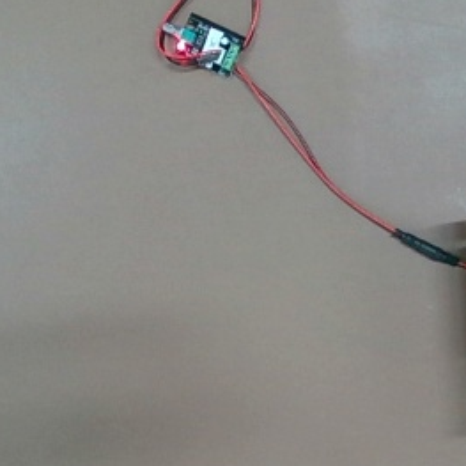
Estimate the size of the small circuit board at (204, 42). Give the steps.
Physical size ≈ 5.1 cm
Opposite edges: (180, 30), (237, 59)
Size in pixels = √((237 − 180)² + (59 − 30)²) = 64 px
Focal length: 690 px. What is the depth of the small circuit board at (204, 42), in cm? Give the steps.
Distance from the camera = focal length × physical size ÷ size in pixels = 690 × 5.1 ÷ 64 = 55.0 cm
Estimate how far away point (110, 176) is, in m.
0.580
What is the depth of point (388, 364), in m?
0.597
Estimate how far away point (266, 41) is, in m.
0.559
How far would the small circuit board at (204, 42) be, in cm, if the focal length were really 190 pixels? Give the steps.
Distance from the camera = focal length × physical size ÷ size in pixels = 190 × 5.1 ÷ 64 = 15.1 cm
